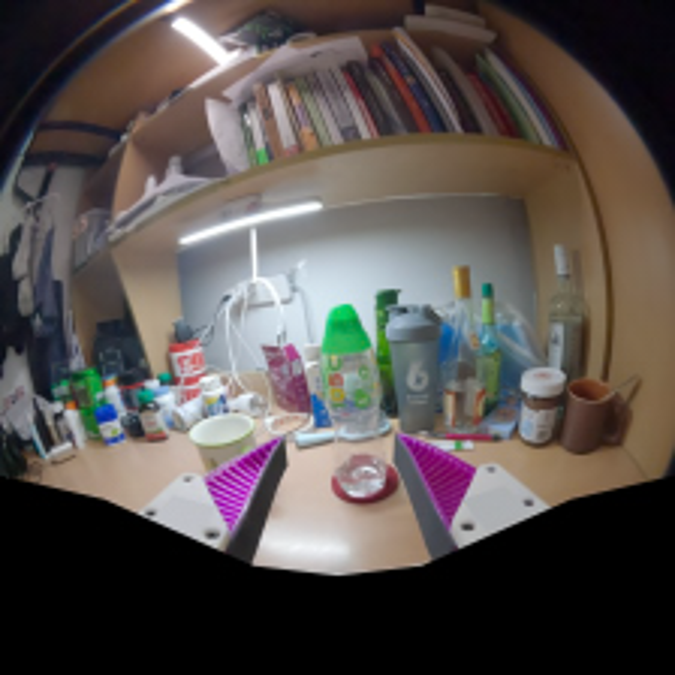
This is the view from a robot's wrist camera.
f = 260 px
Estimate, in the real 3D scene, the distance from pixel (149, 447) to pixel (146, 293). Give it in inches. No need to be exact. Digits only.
16

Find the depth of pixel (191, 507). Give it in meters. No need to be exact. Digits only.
0.07

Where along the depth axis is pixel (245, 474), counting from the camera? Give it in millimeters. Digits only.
106

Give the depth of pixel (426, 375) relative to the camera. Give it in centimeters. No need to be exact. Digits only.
40

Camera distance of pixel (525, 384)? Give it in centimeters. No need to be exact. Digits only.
32

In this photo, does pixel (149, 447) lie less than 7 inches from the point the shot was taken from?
No.

